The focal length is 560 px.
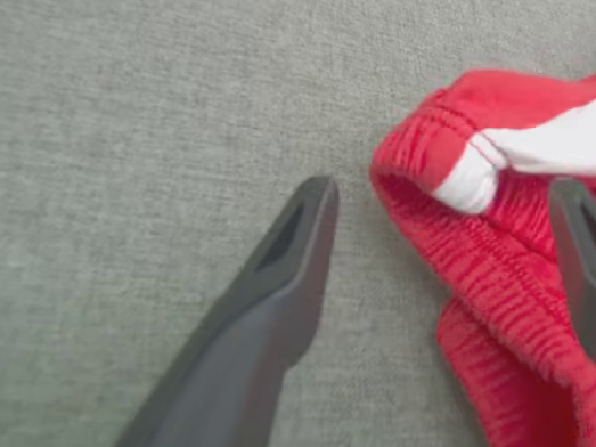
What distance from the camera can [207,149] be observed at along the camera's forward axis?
15.2 cm

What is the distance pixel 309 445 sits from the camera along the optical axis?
0.13 m

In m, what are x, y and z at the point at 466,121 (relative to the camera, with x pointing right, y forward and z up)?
(0.034, 0.112, 0.021)

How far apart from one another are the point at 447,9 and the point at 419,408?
14.3cm

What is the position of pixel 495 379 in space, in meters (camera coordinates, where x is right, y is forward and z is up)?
(0.043, 0.124, -0.035)

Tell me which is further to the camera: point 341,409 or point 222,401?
point 341,409

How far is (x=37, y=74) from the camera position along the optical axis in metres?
0.15

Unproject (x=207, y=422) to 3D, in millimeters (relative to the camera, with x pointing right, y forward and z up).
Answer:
(-9, 69, -21)

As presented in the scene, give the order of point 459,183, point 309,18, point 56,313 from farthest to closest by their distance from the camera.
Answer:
point 309,18 → point 56,313 → point 459,183

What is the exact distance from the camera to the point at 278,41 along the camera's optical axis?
174 mm

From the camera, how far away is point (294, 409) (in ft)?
0.42

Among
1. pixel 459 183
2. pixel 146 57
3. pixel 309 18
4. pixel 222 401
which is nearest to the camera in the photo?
pixel 222 401

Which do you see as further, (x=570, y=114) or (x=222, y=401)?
(x=570, y=114)

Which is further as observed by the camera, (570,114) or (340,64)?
(340,64)

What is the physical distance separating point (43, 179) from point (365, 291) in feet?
0.25

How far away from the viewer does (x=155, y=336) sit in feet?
0.43

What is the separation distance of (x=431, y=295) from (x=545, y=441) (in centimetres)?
4.4

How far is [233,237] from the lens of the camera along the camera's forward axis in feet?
0.47

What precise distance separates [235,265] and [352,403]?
1.61 inches

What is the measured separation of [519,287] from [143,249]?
0.08m

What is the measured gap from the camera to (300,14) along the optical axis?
0.18 m

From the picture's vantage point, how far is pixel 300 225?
0.306 ft
